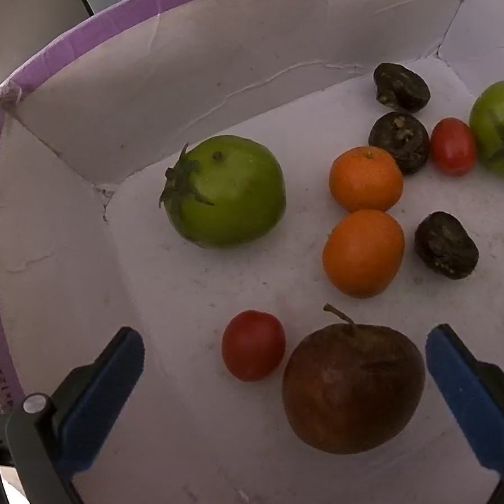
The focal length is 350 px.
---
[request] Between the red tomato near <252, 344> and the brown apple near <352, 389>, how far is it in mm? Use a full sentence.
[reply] The estimated distance from the red tomato near <252, 344> to the brown apple near <352, 389> is 55 millimetres.
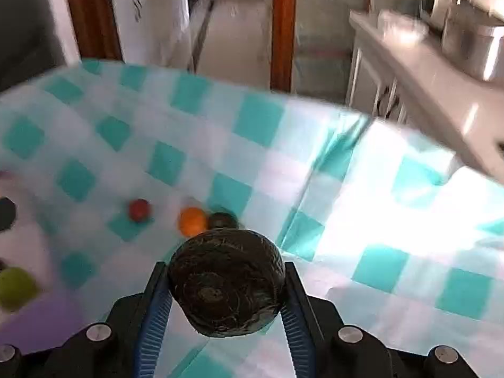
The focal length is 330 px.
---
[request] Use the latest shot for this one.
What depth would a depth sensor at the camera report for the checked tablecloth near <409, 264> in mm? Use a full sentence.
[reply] From where the picture was taken, the checked tablecloth near <409, 264> is about 333 millimetres away.
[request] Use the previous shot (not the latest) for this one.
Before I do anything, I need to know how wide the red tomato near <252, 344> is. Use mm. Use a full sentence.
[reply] In reality, the red tomato near <252, 344> is 32 millimetres wide.
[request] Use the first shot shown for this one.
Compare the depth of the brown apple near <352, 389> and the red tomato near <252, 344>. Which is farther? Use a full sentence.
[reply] When the brown apple near <352, 389> and the red tomato near <252, 344> are compared by camera distance, the farther is the red tomato.
